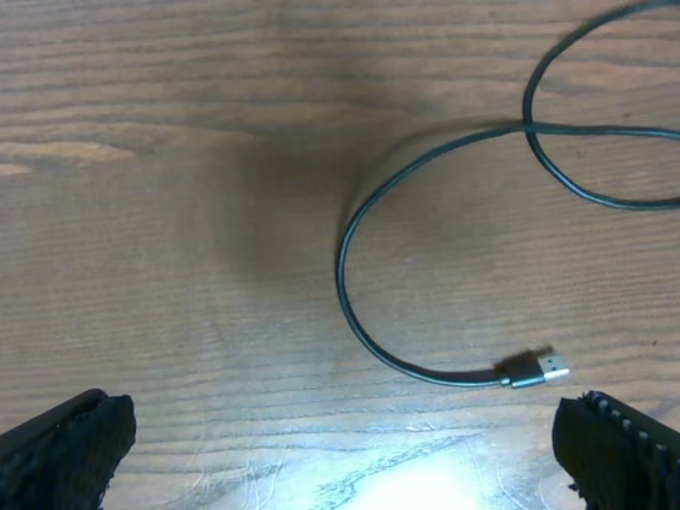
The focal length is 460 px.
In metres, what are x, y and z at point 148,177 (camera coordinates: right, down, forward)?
(-0.111, -0.045, 0.267)

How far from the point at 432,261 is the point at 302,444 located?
0.402 ft

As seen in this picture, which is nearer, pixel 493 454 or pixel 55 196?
pixel 493 454

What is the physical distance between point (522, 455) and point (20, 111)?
0.347m

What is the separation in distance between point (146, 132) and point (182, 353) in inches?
5.10

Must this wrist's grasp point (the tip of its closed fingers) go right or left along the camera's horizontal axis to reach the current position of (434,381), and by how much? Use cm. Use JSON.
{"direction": "right", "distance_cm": 5.1}

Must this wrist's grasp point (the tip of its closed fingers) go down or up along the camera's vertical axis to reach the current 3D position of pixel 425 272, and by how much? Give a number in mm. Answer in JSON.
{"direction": "up", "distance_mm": 24}

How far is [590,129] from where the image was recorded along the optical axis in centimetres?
26.5

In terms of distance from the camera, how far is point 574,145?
265mm

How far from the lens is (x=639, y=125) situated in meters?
0.266

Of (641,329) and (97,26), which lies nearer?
(641,329)

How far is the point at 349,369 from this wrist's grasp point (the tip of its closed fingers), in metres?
0.159

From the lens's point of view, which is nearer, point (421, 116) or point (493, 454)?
point (493, 454)

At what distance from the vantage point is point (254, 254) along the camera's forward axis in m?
0.260

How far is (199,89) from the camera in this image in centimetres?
27.3

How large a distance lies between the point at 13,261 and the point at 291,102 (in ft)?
0.600

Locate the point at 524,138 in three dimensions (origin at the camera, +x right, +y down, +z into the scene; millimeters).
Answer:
(108, -68, 266)

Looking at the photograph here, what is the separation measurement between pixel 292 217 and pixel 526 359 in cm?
15.2

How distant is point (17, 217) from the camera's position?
266 mm

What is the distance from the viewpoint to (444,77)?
0.271 m

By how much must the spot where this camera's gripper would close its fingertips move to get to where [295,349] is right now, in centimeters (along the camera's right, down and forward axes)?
(-2.5, 1.8, 15.9)

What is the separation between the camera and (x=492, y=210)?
26.1cm

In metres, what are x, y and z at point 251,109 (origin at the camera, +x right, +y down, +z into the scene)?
(-0.052, -0.085, 0.271)

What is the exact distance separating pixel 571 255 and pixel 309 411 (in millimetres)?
170

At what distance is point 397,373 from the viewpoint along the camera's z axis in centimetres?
25.1
